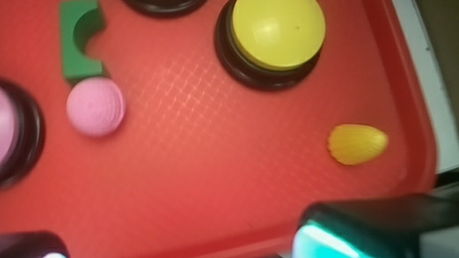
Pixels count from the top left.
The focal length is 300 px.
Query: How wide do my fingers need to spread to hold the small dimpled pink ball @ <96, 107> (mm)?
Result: 40 mm
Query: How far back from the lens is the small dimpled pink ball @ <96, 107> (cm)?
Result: 20.4 cm
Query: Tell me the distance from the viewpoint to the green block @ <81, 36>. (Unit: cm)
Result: 23.2 cm
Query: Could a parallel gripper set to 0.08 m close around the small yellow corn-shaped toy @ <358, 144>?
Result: yes
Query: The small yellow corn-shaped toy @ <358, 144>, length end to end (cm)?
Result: 4.4 cm
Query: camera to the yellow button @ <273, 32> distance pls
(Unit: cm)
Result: 21.7 cm
